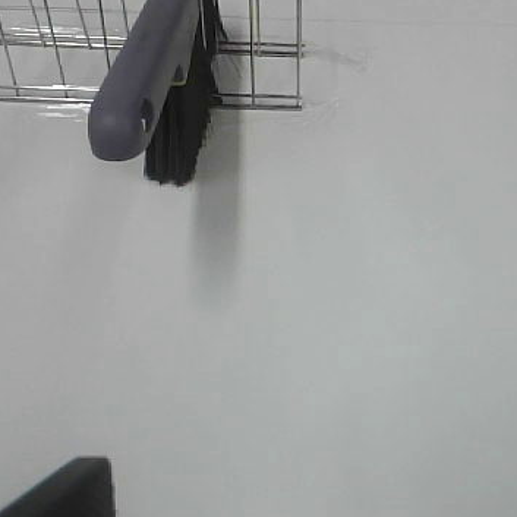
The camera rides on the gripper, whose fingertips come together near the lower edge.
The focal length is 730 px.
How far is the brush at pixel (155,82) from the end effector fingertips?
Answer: roughly 31.6 centimeters
